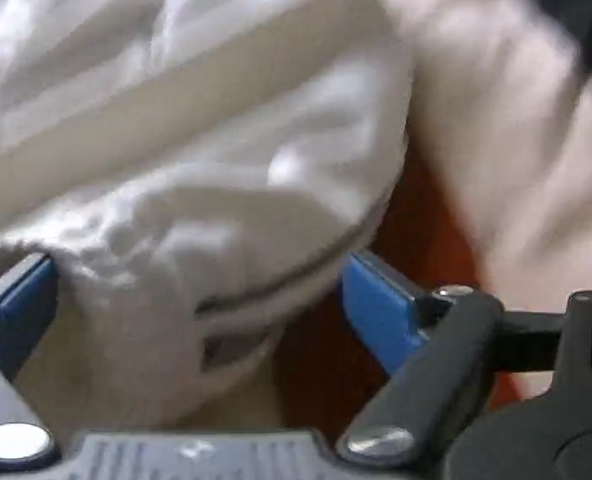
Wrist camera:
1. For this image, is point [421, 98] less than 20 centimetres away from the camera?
No.
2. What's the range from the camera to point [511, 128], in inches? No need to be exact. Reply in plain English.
The camera is separated from point [511, 128] by 13 inches.
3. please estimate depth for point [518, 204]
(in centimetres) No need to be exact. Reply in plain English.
The distance between the lens and point [518, 204] is 29 centimetres.
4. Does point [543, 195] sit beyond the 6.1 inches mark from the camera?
Yes.
